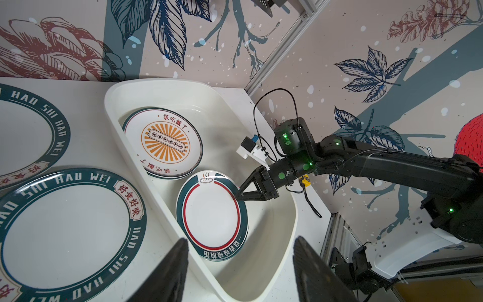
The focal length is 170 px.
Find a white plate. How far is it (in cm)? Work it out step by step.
Position in the image: (165, 140)
Edge pixels: (147, 108), (184, 176)
Apparent span = √((184 - 147)² + (176 - 108)²) = 77 px
True span ≈ 18.1 cm
Distance from the camera = focal length · true span / apparent span = 170 · 18.1 / 77 = 40.0 cm
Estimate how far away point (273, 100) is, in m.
0.876
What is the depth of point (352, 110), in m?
0.674
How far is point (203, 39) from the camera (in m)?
0.529
